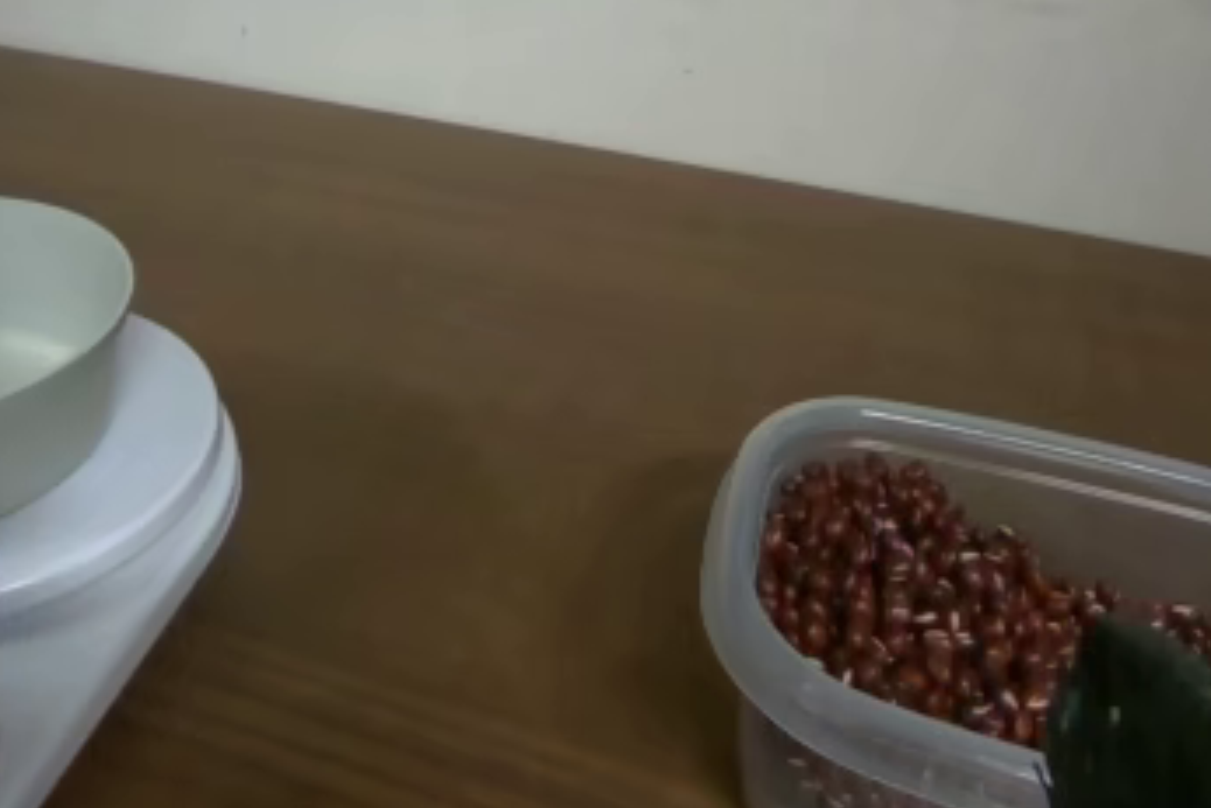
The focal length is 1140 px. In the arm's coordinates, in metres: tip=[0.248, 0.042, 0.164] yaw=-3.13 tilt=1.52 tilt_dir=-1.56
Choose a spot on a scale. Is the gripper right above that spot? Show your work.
Scale: pixel (134, 536)
Going straight down, the gripper lands: below the picture
Gap right in the picture ≈ -0.097 m
Gap up in the picture ≈ 0.162 m
Picture right, in the arm's axes = (cos(yaw), sin(yaw)) = (cos(-3.13), sin(-3.13)) = (-1.000, -0.012)
Picture up, in the arm's axes = (-sin(yaw), cos(yaw)) = (0.012, -1.000)
Move = gap right × picture right + gap up × picture up = -0.097 × (-1.000, -0.012) + 0.162 × (0.012, -1.000) = (0.099, -0.161) m
Target = tip + move = (0.248, 0.042) + (0.099, -0.161) = (0.347, -0.119) m
Distance to move = √(0.099² + (-0.161)²) = 0.189 m
Lined up (within 0.02 m)? 0.189 ≥ 0.02, so no
